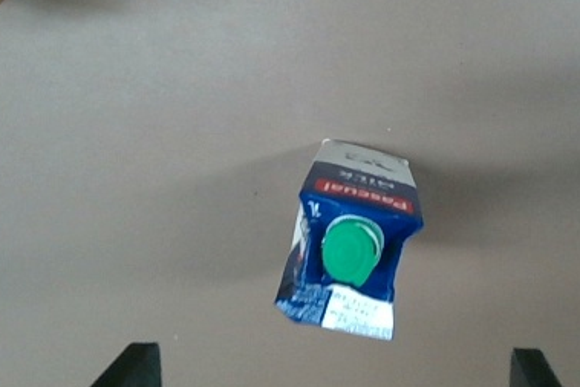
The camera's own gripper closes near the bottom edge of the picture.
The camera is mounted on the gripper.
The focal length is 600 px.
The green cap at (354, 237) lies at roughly 314 millimeters from the camera.
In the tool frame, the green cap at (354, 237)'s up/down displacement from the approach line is 6 millimeters up.
